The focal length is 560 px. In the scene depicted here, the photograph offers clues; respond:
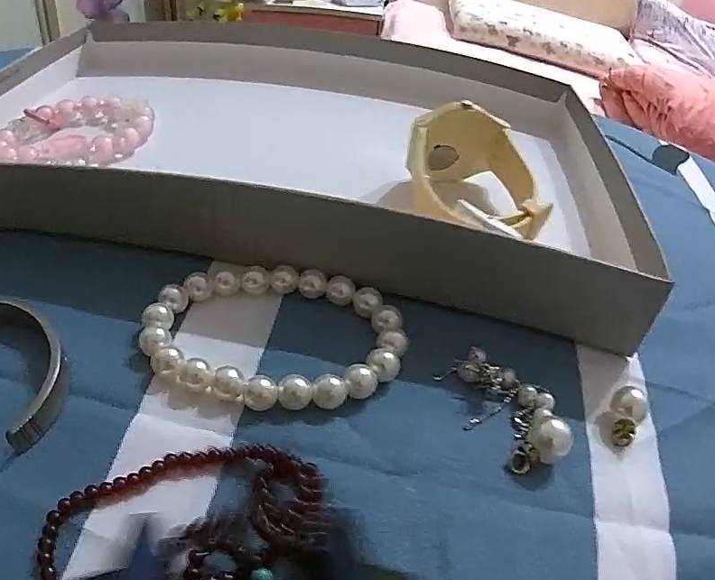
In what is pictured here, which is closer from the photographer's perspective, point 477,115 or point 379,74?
point 477,115

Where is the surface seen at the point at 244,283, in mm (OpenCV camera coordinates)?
(-37, -2, 180)

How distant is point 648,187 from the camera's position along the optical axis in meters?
0.31

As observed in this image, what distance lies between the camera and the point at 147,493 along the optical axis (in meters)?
0.12

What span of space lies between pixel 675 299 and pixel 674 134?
956 millimetres

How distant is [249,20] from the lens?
1801 mm

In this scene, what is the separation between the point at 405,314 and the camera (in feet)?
0.60

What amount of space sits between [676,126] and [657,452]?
1044mm

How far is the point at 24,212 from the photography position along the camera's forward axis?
187 millimetres

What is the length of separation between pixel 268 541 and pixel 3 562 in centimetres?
6.6

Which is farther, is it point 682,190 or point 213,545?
point 682,190

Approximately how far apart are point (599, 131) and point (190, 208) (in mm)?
209

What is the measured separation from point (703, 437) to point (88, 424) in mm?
199

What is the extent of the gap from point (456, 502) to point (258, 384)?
2.39 inches

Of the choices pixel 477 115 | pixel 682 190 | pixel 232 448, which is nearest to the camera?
pixel 232 448

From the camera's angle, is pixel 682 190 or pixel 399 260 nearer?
pixel 399 260

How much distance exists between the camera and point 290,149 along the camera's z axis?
26.4cm

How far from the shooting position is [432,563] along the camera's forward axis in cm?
12.0

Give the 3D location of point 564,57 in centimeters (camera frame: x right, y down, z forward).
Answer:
(67.7, -74.8, 157.6)

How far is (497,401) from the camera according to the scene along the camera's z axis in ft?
0.53

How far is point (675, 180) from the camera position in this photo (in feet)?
1.09

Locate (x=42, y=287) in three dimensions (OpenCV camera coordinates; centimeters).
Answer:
(-10.9, -0.4, 17.4)

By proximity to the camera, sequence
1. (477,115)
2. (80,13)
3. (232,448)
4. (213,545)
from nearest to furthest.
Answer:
1. (213,545)
2. (232,448)
3. (477,115)
4. (80,13)
